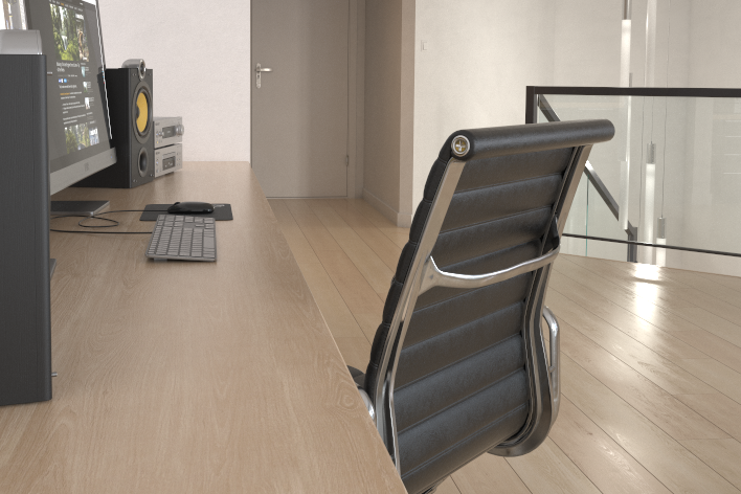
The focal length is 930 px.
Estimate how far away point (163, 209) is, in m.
2.097
